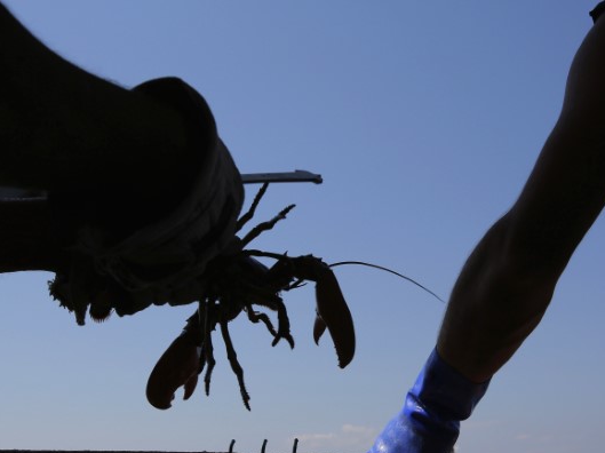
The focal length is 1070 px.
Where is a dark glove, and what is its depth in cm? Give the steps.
Location: (161, 240)
Edges: (81, 323), (221, 142)
Size in the image = sqrt((221 - 81)^2 + (323 - 142)^2) = 229 px
Real size ≈ 20.0 cm
Distance = focal length * real size / size in the image = 1070 * 20.0 / 229 = 93.4 cm
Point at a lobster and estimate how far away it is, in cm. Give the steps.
Location: (248, 295)
Edges: (148, 398), (319, 181)
Size in the image = sqrt((319 - 148)^2 + (398 - 181)^2) = 276 px
Real size ≈ 30.5 cm
Distance = focal length * real size / size in the image = 1070 * 30.5 / 276 = 118.2 cm
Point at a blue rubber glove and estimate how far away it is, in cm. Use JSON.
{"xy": [419, 438], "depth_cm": 160.3}
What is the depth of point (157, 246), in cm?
91.2
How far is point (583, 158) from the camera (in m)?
1.201
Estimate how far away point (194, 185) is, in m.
0.904
